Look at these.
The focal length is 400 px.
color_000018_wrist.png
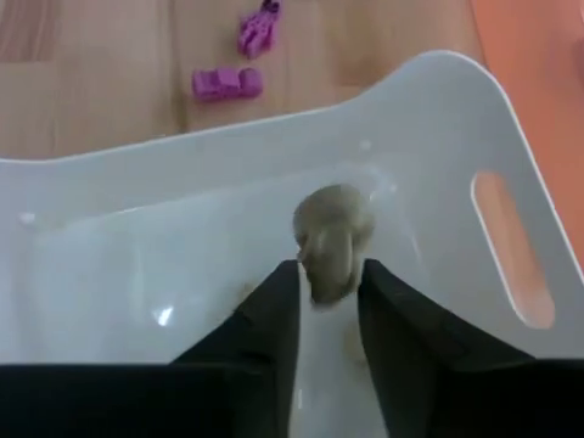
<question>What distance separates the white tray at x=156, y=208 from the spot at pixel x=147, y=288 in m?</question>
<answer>0.04 m</answer>
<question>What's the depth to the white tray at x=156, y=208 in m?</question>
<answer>0.18 m</answer>
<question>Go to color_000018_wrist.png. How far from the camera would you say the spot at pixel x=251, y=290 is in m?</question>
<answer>0.18 m</answer>
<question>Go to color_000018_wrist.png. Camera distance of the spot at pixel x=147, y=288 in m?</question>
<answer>0.17 m</answer>
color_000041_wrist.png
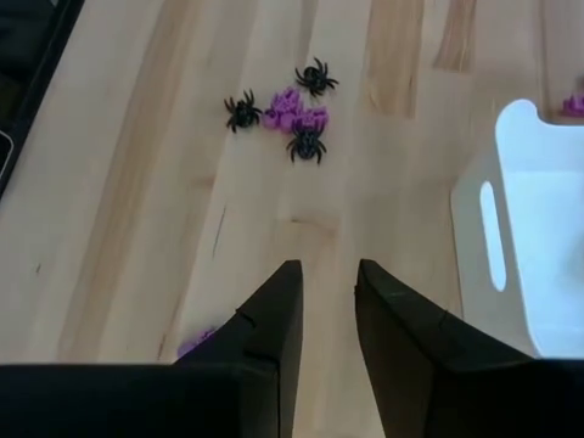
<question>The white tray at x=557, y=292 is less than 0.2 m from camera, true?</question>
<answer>No</answer>
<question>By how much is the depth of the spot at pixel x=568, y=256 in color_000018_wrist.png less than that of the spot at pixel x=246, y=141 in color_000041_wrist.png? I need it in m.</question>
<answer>0.17 m</answer>
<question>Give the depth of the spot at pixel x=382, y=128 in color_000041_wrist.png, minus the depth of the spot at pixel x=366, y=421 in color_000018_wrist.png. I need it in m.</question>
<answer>0.12 m</answer>
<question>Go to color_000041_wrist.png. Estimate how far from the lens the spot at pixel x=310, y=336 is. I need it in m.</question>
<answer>0.24 m</answer>
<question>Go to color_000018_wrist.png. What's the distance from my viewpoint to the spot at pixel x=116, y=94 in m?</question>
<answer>0.19 m</answer>
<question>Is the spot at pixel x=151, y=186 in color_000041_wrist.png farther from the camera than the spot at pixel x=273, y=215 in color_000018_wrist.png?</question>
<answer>Yes</answer>
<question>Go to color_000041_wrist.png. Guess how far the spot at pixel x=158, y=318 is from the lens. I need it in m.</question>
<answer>0.25 m</answer>
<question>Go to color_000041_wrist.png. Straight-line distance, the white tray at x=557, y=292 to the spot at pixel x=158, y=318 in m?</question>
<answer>0.25 m</answer>
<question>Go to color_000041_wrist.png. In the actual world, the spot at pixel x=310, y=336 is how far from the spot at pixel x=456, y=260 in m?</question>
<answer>0.11 m</answer>
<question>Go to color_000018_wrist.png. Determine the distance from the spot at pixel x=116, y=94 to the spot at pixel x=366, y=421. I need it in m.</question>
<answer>0.19 m</answer>
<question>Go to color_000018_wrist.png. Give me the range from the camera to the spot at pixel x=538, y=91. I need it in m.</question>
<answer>0.23 m</answer>
